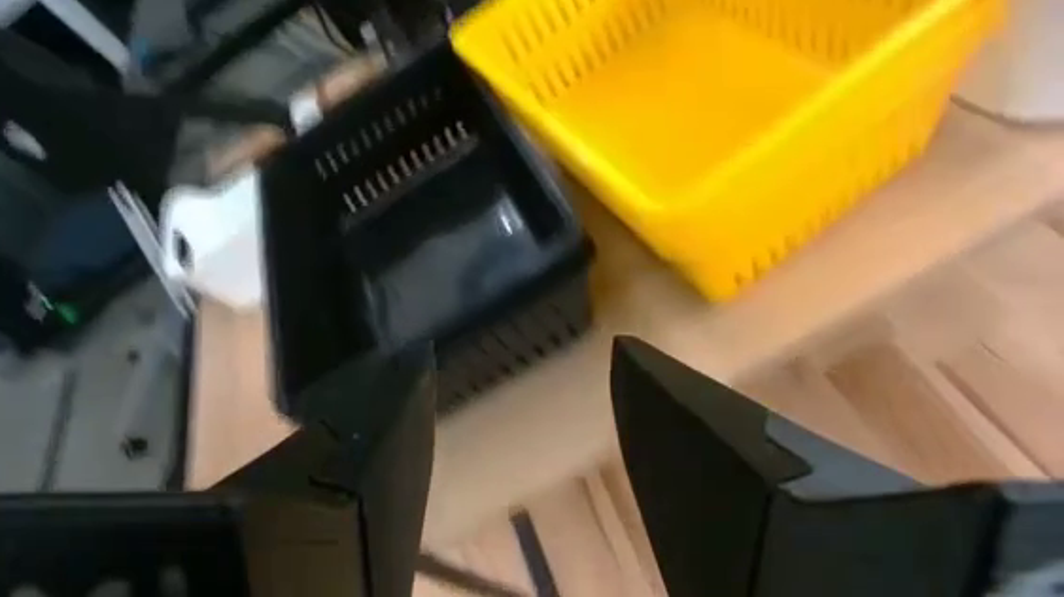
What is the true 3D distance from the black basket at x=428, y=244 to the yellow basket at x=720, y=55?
15.0 cm.

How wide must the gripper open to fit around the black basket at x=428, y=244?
11.3 cm.

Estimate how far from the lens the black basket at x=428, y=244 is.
28.3 cm.

